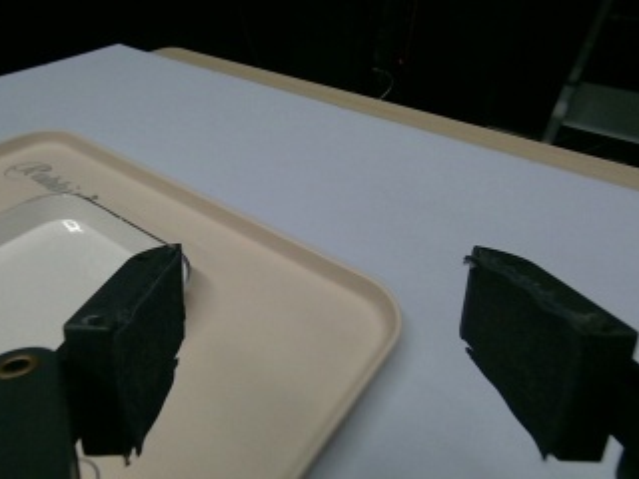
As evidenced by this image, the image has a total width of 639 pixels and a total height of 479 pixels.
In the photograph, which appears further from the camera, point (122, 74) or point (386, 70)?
point (386, 70)

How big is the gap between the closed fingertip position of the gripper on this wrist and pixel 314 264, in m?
0.155

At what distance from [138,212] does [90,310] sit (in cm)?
26.5

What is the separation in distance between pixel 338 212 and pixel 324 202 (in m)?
0.017

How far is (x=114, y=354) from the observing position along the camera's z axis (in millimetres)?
61

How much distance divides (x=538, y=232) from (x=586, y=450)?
27.3cm

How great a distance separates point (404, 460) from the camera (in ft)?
0.626

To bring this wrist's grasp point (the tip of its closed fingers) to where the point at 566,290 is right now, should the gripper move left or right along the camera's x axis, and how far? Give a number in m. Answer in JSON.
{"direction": "right", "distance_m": 0.045}

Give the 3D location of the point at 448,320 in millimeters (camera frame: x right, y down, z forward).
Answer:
(73, 46, 254)

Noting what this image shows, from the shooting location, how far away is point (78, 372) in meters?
0.062

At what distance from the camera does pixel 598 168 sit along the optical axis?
1.316 feet

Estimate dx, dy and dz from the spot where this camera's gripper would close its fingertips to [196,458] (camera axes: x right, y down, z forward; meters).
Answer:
(-0.051, 0.087, 0.067)

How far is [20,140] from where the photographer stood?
37.4cm

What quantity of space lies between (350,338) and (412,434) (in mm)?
55

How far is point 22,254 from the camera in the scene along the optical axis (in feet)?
0.885

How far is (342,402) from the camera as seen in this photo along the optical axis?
199 mm

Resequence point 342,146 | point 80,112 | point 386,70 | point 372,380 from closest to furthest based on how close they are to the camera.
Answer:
point 372,380, point 342,146, point 80,112, point 386,70

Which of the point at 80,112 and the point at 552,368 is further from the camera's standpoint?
the point at 80,112

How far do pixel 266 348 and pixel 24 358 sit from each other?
170 mm

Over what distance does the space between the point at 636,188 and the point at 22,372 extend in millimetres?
442

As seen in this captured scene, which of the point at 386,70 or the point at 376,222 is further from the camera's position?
the point at 386,70

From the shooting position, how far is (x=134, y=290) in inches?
2.87

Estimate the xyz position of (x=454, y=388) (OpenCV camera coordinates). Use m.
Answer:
(0.066, 0.073, 0.220)

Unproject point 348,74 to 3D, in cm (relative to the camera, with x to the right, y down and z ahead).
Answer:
(10.6, -61.7, 163.8)

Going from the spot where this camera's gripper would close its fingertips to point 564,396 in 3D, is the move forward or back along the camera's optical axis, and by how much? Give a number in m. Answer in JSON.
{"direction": "back", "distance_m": 0.041}

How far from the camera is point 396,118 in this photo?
1.519ft

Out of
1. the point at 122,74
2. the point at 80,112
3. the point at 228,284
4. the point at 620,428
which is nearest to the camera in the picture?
the point at 620,428
